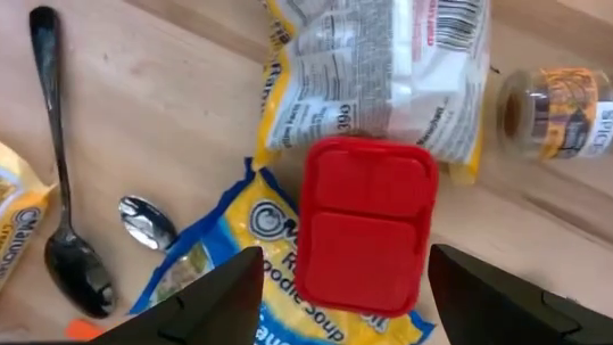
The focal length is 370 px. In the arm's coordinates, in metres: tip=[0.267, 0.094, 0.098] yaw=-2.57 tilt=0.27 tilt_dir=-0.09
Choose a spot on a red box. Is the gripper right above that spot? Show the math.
Red box: at (367, 223)
Where the gripper would land: (363, 240)
Offset right in the image ≈ 0.002 m
Offset up in the image ≈ 0.006 m
Image right, in the arm's axes = (cos(yaw), sin(yaw)) = (cos(-2.57), sin(-2.57)) = (-0.841, -0.541)
Image up, in the arm's axes = (-sin(yaw), cos(yaw)) = (0.541, -0.841)
Move = offset right × image right + offset up × image up = 0.002 × (-0.841, -0.541) + 0.006 × (0.541, -0.841) = (0.002, -0.006) m
New position = tip + move = (0.267, 0.094) + (0.002, -0.006) = (0.269, 0.088) m
Length of the move = √(0.002² + (-0.006)²) = 0.006 m
Lined up (within 0.02 m)? 0.006 < 0.02, so yes
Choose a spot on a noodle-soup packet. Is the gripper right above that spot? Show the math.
Noodle-soup packet: at (287, 313)
Where the gripper would land: (363, 240)
Offset right in the image ≈ -0.041 m
Offset up in the image ≈ -0.053 m
Image right, in the arm's axes = (cos(yaw), sin(yaw)) = (cos(-2.57), sin(-2.57)) = (-0.841, -0.541)
Image up, in the arm's axes = (-sin(yaw), cos(yaw)) = (0.541, -0.841)
Move = offset right × image right + offset up × image up = -0.041 × (-0.841, -0.541) + (-0.053) × (0.541, -0.841) = (0.006, 0.067) m
New position = tip + move = (0.267, 0.094) + (0.006, 0.067) = (0.273, 0.161) m
Length of the move = √(0.006² + 0.067²) = 0.067 m
Lined up (within 0.02 m)? 0.067 ≥ 0.02, so no
